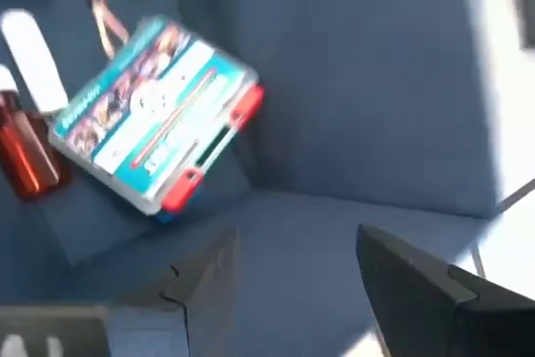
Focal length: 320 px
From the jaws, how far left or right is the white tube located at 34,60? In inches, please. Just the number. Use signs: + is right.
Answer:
-8.4
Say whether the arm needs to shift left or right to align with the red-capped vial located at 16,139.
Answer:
left
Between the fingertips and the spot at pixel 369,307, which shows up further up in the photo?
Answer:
the fingertips
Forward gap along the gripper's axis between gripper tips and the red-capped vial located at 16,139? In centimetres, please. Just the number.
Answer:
14.7
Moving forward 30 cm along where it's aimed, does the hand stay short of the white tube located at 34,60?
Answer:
no
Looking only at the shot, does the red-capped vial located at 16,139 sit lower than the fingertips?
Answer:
no
